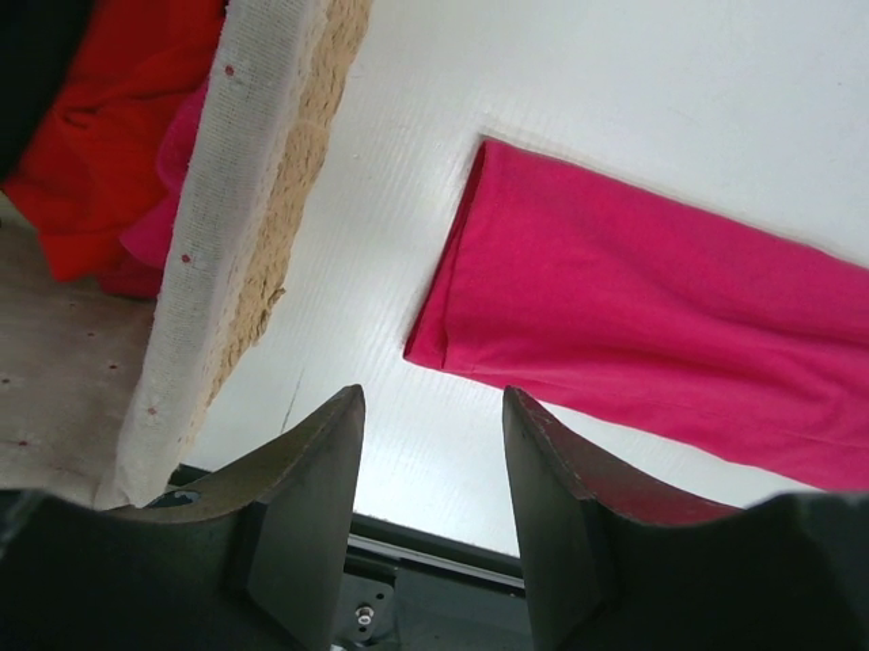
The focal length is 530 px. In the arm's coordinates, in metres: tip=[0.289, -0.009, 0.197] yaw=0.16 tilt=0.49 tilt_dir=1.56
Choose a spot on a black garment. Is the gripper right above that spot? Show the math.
Black garment: pixel (41, 30)
Spot straight below the gripper: (408, 243)
Error right in the picture ≈ -0.144 m
Error up in the picture ≈ 0.103 m
Picture right, in the arm's axes = (cos(yaw), sin(yaw)) = (cos(0.16), sin(0.16)) = (0.987, 0.159)
Picture up, in the arm's axes = (-sin(yaw), cos(yaw)) = (-0.159, 0.987)
Move = error right × picture right + error up × picture up = -0.144 × (0.987, 0.159) + 0.103 × (-0.159, 0.987) = (-0.159, 0.079) m
Goal = tip + move = (0.289, -0.009) + (-0.159, 0.079) = (0.130, 0.070) m
Distance to move = √((-0.159)² + 0.079²) = 0.178 m
Lined up (within 0.02 m)? 0.178 ≥ 0.02, so no
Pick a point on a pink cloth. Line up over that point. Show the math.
Pink cloth: pixel (641, 311)
Spot straight below the gripper: (408, 243)
Error right in the picture ≈ 0.139 m
Error up in the picture ≈ -0.041 m
Picture right, in the arm's axes = (cos(yaw), sin(yaw)) = (cos(0.16), sin(0.16)) = (0.987, 0.159)
Picture up, in the arm's axes = (-sin(yaw), cos(yaw)) = (-0.159, 0.987)
Move = error right × picture right + error up × picture up = 0.139 × (0.987, 0.159) + (-0.041) × (-0.159, 0.987) = (0.144, -0.018) m
Goal = tip + move = (0.289, -0.009) + (0.144, -0.018) = (0.433, -0.027) m
Distance to move = √(0.144² + (-0.018)²) = 0.145 m
Lined up before moving (within 0.02 m)? 0.145 ≥ 0.02, so no
